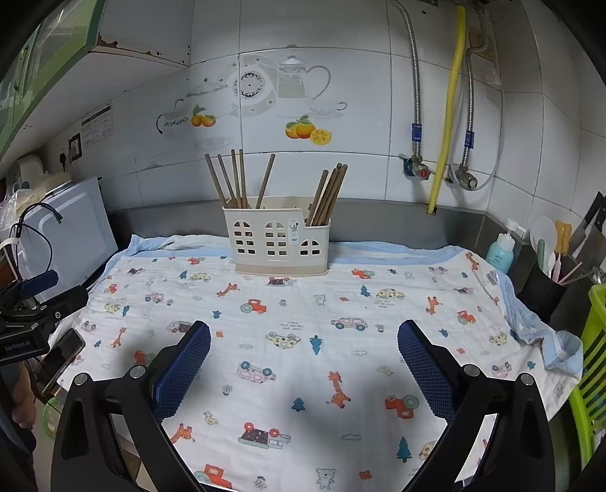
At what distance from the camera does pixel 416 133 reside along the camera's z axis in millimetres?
399

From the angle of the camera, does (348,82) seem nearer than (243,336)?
No

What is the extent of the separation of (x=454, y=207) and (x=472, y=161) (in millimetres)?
137

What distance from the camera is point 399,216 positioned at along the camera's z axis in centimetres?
51.7

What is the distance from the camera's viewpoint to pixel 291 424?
0.219 meters

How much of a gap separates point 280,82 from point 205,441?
0.625 metres

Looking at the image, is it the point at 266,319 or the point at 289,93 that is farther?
the point at 289,93

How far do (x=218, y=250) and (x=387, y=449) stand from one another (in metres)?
0.524

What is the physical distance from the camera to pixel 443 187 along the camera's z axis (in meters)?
0.489

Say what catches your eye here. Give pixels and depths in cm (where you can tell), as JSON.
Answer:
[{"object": "cream utensil holder", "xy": [278, 242], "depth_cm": 42.6}, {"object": "black pot", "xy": [539, 293]}, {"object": "blue pump bottle", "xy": [499, 251], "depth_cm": 37.7}]

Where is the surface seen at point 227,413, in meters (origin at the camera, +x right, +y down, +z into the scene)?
(-0.091, 0.191, 0.227)

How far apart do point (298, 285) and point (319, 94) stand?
402mm

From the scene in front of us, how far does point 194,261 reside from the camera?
20.17 inches

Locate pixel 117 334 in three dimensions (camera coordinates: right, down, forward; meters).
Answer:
(-0.338, 0.142, 0.308)

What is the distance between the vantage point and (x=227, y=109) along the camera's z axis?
0.428m

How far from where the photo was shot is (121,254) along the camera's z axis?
53.4cm

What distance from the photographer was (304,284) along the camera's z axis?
0.441 m

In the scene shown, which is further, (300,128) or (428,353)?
(300,128)
